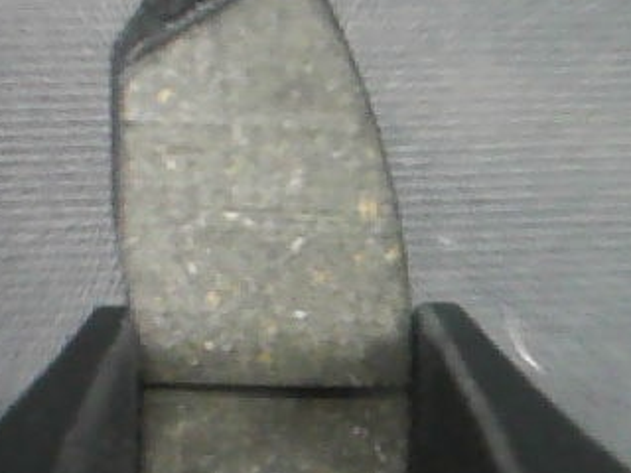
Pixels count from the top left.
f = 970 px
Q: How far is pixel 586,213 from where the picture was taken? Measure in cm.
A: about 20.6 centimetres
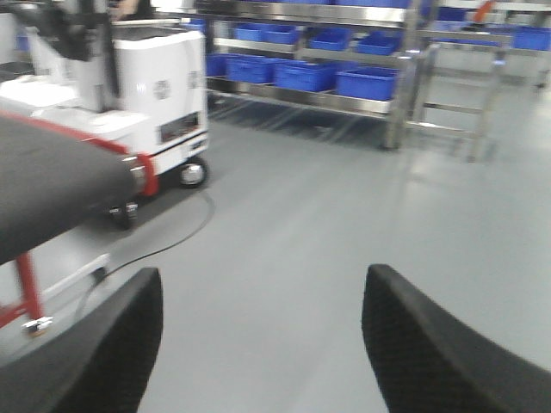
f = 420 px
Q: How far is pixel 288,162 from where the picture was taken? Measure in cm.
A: about 276.7 centimetres
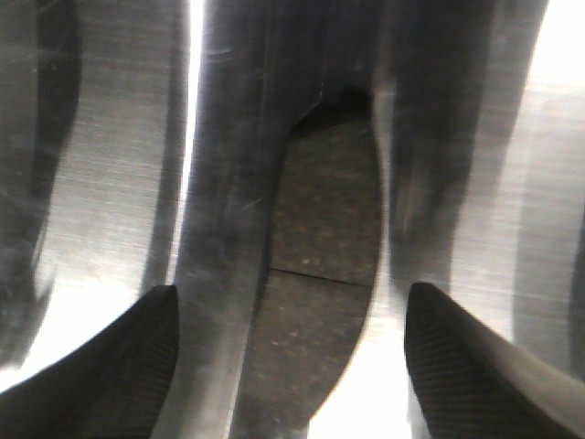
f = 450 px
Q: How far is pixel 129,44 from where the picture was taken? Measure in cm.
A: about 14.6 centimetres
